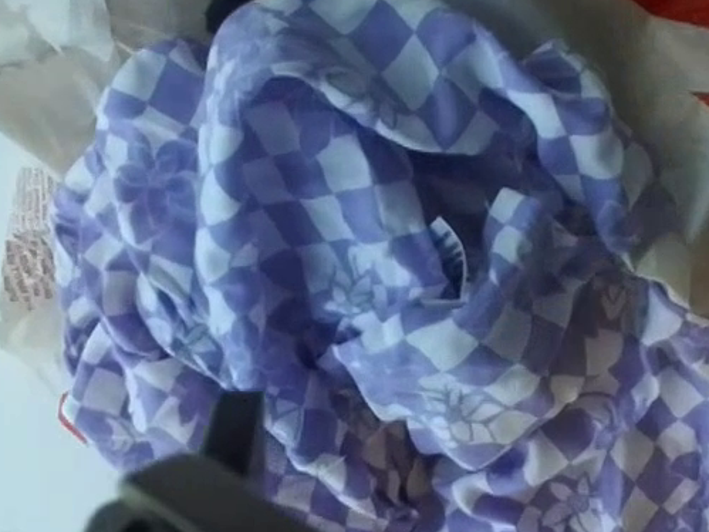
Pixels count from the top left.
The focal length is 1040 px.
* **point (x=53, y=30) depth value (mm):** 359
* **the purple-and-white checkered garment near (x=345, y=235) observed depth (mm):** 287
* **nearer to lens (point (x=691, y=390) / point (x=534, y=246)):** point (x=534, y=246)
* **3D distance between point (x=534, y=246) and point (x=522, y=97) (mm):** 38
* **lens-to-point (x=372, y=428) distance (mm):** 334
